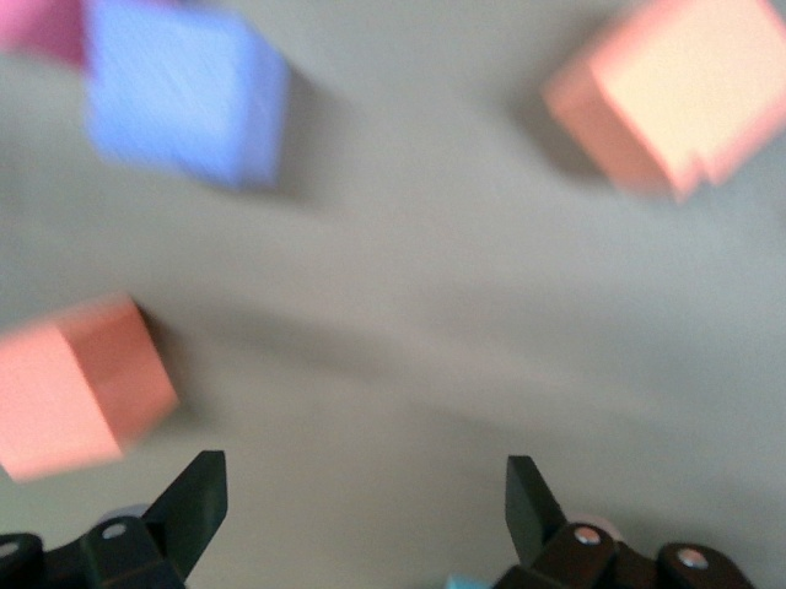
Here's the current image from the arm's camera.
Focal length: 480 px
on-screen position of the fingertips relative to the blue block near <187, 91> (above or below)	Below.
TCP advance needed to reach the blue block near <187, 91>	1 inch.
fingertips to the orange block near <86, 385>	6 inches.
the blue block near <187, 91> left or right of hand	Left.
